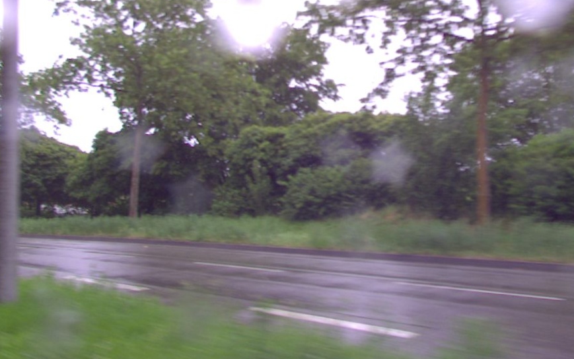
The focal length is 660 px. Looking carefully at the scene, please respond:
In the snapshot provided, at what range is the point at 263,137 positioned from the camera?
35.0m

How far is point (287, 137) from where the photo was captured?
34.5 m

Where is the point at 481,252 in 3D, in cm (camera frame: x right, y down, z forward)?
(427, 155, 1401)

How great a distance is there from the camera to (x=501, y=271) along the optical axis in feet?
41.7

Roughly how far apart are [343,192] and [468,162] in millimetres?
6131

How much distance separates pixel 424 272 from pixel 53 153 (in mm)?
39400

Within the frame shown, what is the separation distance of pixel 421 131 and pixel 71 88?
14.1m

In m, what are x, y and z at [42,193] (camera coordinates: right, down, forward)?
(-16.60, 0.94, 47.79)

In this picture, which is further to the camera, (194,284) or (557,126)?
(557,126)

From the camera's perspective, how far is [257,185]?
3309cm

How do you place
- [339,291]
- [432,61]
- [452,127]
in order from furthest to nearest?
[452,127], [432,61], [339,291]

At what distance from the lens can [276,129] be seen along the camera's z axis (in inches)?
1421

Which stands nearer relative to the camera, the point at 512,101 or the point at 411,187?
the point at 411,187

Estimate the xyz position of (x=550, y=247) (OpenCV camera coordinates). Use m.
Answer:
(5.35, 1.34, 12.81)

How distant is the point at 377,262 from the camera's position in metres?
15.1

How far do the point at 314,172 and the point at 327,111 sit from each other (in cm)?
1121

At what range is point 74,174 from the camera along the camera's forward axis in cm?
4530

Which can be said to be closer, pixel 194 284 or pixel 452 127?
pixel 194 284

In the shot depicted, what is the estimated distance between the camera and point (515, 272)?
12.3 meters

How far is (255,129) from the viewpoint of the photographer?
35.3 metres

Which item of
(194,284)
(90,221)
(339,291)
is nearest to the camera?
(339,291)

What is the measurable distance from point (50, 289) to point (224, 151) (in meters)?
27.9

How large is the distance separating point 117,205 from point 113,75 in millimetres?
19882
